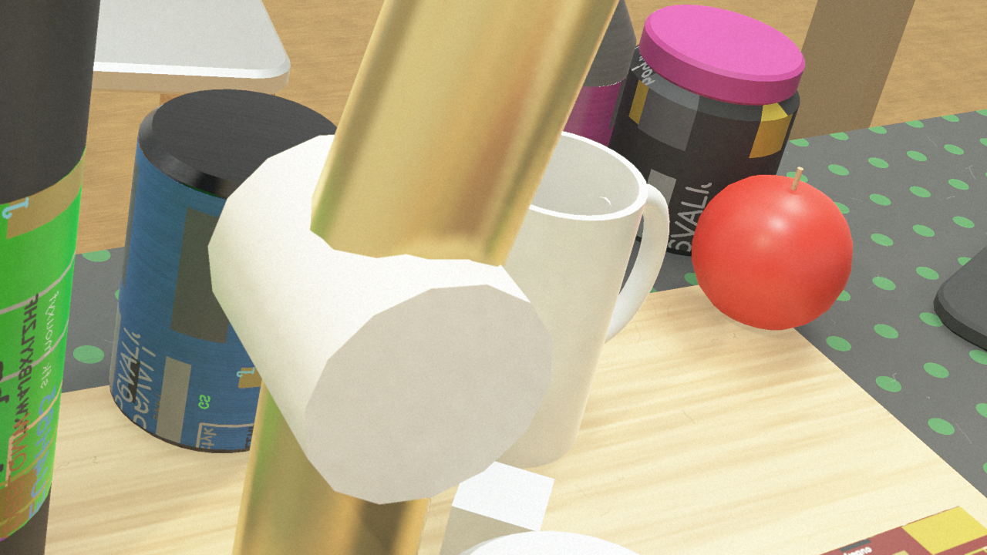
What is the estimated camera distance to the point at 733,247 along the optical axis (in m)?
0.737

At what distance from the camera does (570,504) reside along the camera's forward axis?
2.092 feet

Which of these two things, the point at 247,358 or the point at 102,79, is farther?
the point at 102,79

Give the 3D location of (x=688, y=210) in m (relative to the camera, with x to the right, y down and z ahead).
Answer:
(0.088, -0.030, 0.796)

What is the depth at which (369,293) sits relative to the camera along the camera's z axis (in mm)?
400

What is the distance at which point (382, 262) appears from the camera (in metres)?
0.407

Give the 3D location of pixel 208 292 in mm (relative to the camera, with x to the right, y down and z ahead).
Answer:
(-94, 5, 580)

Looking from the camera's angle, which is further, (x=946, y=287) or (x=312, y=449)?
(x=946, y=287)

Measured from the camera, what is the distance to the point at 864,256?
0.852 m

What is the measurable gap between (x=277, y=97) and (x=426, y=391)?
9.06 inches

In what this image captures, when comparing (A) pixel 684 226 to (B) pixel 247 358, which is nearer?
(B) pixel 247 358

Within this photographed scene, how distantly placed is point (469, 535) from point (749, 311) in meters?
0.214

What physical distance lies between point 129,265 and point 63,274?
121 mm

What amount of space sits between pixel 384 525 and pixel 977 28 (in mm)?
3304

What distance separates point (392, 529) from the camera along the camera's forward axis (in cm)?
45.3

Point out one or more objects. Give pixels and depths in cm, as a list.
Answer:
- block (496, 507): 57.9 cm

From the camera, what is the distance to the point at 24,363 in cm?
47.4

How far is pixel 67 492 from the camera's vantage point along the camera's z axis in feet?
1.923
